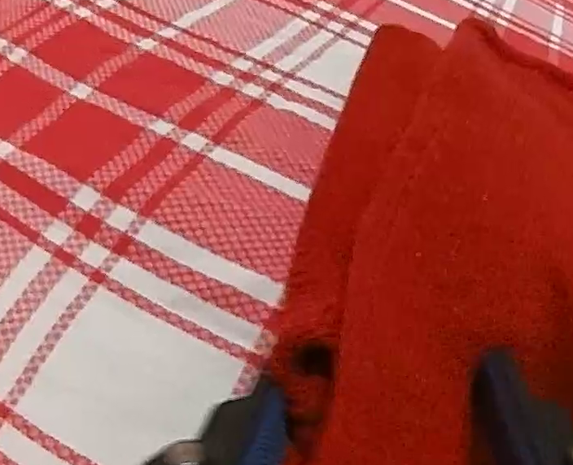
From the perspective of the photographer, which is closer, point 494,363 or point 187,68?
point 494,363

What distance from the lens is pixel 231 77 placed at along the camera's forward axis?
0.612 ft

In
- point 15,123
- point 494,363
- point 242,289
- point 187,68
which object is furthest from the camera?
point 187,68

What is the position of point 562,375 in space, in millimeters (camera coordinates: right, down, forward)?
(66, 36, 105)

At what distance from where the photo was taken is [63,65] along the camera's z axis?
17.4 cm

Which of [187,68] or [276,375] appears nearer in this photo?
[276,375]

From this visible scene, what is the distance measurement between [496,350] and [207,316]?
7.2 centimetres

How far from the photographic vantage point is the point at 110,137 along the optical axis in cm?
15.7

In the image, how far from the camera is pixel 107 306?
12.5 centimetres

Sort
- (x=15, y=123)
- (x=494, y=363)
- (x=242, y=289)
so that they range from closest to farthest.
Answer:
1. (x=494, y=363)
2. (x=242, y=289)
3. (x=15, y=123)

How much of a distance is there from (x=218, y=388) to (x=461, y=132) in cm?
10.5

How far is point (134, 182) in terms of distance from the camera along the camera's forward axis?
0.148 metres

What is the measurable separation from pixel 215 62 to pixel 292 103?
0.038m

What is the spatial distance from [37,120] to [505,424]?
0.166m

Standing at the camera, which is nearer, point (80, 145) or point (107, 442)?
point (107, 442)

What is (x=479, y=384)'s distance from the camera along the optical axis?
100 mm

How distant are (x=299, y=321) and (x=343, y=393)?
0.022m

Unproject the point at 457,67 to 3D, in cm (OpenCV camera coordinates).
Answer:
(6.3, -6.3, 17.3)

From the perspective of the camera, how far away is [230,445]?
3.25 inches

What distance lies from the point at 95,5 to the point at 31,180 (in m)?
0.105

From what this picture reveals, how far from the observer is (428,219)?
12.6cm

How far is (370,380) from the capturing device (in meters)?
0.103

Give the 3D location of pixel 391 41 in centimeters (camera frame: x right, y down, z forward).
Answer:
(4.2, -8.1, 19.5)
